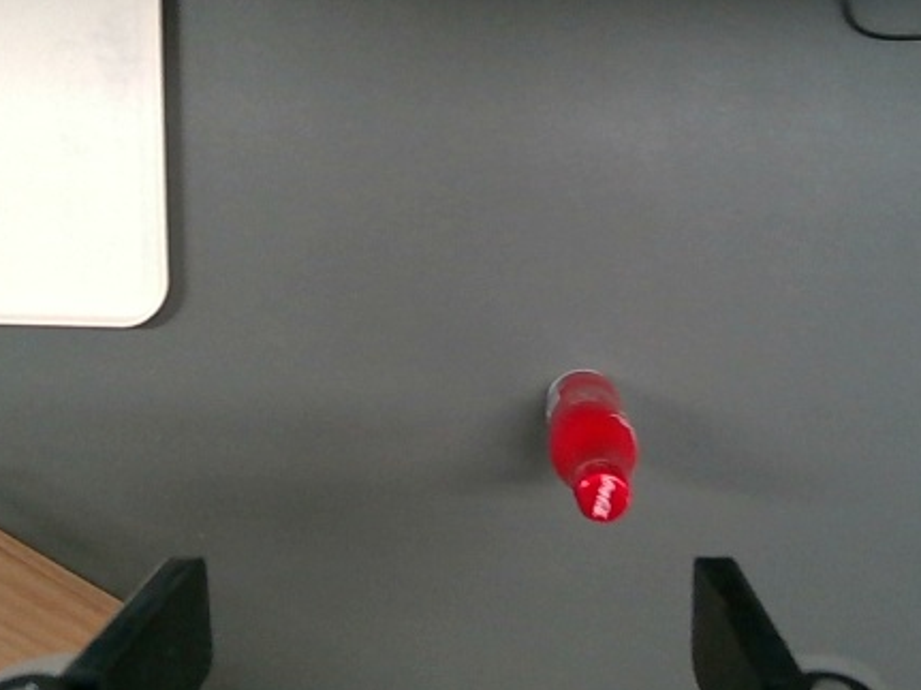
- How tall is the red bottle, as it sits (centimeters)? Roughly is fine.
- about 19 centimetres
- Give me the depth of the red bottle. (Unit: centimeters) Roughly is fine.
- about 44 centimetres
